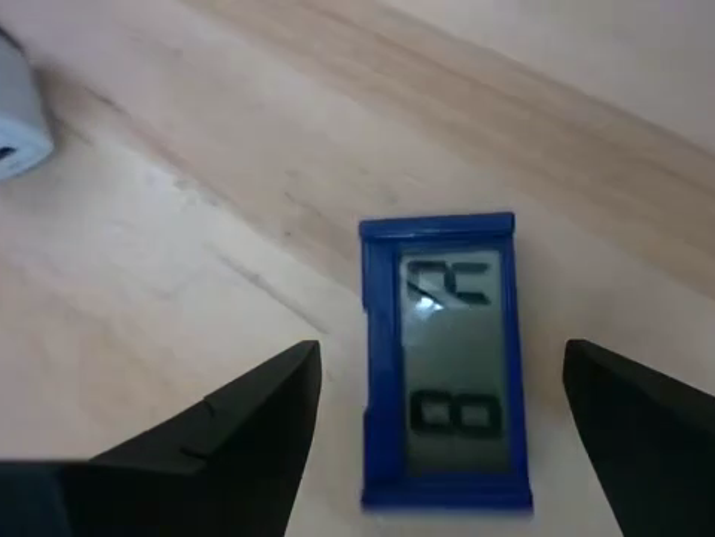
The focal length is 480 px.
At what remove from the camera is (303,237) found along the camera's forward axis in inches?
4.86

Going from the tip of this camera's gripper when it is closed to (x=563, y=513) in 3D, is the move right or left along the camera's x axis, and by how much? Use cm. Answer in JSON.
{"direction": "right", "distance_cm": 2.4}

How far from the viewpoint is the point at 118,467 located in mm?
44

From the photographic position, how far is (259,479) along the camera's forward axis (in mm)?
73

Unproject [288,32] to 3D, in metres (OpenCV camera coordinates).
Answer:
(-0.019, -0.065, 0.135)

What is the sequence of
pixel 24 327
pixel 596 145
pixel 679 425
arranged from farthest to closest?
1. pixel 24 327
2. pixel 596 145
3. pixel 679 425

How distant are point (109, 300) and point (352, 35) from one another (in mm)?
95

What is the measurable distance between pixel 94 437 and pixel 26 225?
0.061 meters

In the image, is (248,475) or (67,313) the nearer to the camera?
(248,475)

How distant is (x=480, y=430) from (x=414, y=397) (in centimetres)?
1.4

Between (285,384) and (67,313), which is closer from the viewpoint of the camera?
(285,384)

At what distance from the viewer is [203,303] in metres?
0.125

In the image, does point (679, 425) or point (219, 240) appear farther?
point (219, 240)

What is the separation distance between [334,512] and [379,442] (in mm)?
27

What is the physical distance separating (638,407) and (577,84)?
8.2 centimetres

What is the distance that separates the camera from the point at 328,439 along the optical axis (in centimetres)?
11.3

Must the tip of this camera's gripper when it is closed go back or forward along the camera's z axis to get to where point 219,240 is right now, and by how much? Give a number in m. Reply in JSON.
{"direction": "forward", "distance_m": 0.020}

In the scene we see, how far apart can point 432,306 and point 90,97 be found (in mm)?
116

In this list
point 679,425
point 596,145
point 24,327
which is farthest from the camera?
point 24,327

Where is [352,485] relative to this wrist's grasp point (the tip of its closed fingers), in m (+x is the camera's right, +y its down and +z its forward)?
(-0.021, 0.029, 0.002)

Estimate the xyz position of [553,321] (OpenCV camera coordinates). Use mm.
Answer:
(45, 12, 108)

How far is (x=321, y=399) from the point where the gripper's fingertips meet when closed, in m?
0.032

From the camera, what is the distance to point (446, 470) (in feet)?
0.308

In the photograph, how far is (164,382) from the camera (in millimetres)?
124

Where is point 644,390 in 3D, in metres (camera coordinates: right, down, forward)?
(0.047, 0.020, 0.075)

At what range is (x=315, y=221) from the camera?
124 millimetres

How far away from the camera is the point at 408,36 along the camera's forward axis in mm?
128
